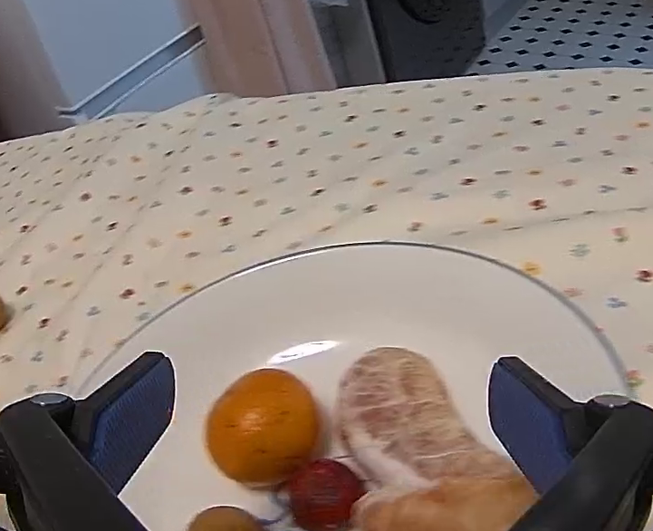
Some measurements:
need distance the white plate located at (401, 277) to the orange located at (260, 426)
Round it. Approximately 8 cm
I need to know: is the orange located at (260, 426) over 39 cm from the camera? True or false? False
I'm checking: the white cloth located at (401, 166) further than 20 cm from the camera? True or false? True
